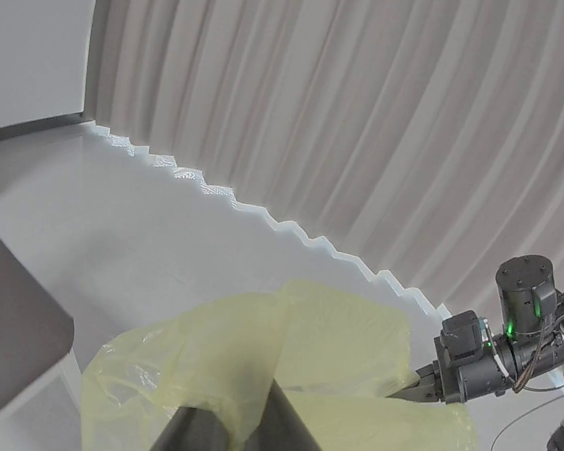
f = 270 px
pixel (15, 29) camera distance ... 0.78 meters
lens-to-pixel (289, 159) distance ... 1.33 meters
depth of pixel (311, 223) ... 1.40 meters
